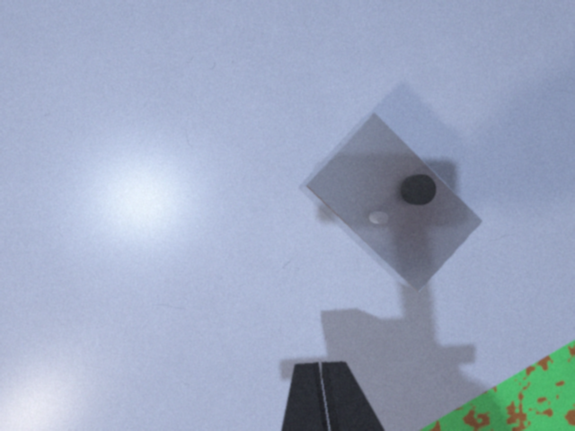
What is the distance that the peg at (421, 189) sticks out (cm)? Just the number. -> 0.6
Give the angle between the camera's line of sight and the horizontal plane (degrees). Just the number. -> 84
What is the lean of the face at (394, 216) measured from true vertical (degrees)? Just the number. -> 90
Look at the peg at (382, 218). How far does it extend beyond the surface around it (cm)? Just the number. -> 1.0
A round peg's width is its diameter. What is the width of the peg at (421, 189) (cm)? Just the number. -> 1.3
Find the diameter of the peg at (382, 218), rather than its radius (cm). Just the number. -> 0.5
